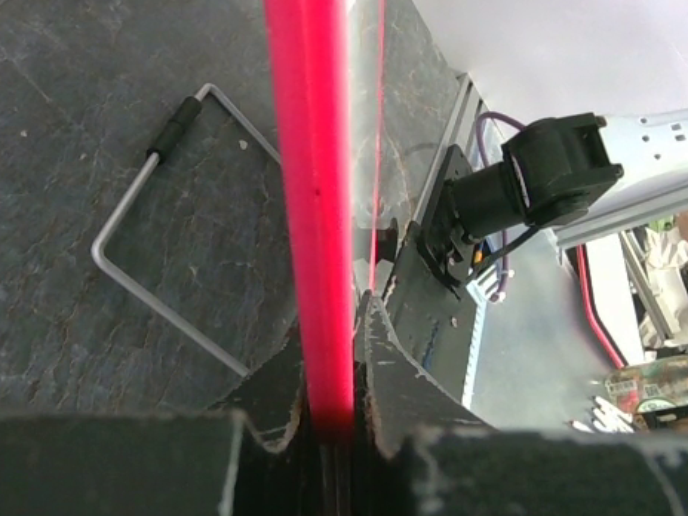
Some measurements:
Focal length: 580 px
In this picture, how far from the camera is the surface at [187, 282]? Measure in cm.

28.3 cm

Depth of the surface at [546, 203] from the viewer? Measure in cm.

49.1 cm

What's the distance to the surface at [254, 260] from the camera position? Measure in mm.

327 mm

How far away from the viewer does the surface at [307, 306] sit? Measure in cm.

6.9 cm

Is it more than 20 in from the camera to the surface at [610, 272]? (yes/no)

yes

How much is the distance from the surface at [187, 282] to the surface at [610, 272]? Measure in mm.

966 mm

